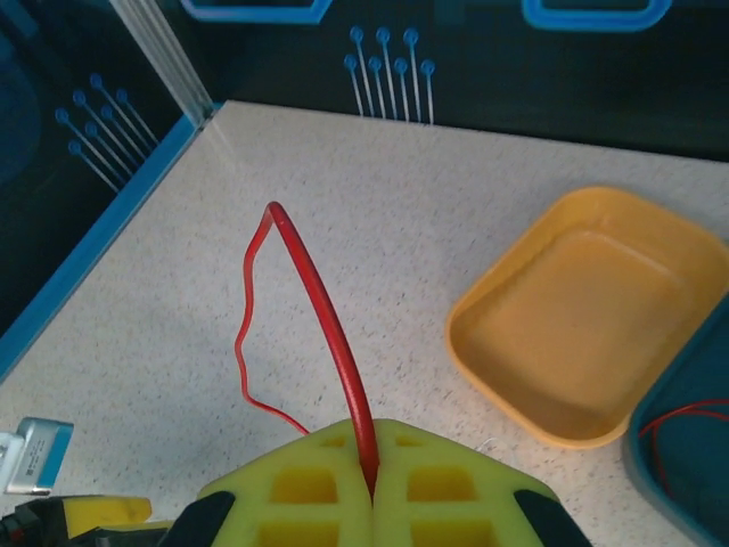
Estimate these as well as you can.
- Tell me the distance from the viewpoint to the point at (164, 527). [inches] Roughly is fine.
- About 10 inches.
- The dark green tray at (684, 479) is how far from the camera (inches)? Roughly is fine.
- About 14 inches.
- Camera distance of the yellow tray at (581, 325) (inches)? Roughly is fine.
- About 17 inches.
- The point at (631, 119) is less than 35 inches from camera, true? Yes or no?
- Yes.
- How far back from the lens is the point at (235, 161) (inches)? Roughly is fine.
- About 26 inches.
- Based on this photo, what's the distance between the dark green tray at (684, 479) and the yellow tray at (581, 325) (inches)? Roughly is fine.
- About 6 inches.
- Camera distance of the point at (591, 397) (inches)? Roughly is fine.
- About 16 inches.
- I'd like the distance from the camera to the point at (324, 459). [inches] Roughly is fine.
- About 3 inches.
